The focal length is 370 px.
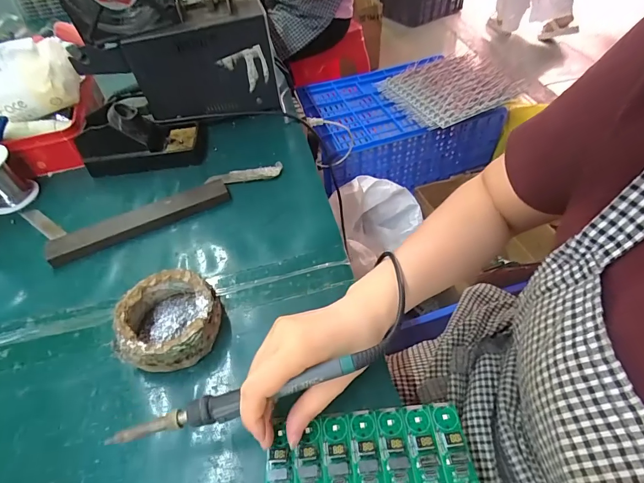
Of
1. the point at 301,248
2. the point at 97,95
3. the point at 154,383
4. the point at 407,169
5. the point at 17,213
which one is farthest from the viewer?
the point at 407,169

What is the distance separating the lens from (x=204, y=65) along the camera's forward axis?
19.56 inches

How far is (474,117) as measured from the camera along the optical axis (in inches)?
42.65

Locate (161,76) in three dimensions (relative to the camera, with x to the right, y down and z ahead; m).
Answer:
(-0.217, -0.223, 0.500)

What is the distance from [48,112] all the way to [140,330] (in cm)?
35.1

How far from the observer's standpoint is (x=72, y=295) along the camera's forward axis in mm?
385

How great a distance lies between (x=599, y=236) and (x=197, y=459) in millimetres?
318

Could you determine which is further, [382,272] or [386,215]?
[386,215]

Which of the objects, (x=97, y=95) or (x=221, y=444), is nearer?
(x=221, y=444)

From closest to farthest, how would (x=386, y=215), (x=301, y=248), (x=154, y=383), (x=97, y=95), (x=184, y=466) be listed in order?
(x=184, y=466), (x=154, y=383), (x=301, y=248), (x=97, y=95), (x=386, y=215)

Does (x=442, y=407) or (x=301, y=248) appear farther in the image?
(x=301, y=248)

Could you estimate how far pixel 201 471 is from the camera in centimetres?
28.2

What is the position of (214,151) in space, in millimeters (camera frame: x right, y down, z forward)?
(-151, -126, 519)

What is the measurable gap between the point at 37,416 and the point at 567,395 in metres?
0.398

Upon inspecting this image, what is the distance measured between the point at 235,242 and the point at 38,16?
3.093 feet

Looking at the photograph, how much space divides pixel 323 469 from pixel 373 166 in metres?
0.923

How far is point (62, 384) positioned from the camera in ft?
1.080

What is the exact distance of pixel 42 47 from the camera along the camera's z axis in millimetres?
474

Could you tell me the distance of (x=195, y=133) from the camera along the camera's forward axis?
0.518 metres

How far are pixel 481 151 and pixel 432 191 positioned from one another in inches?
9.92

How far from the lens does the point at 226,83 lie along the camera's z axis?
529 mm

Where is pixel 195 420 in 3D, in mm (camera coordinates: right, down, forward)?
(-87, 123, 255)

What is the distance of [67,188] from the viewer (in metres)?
0.497
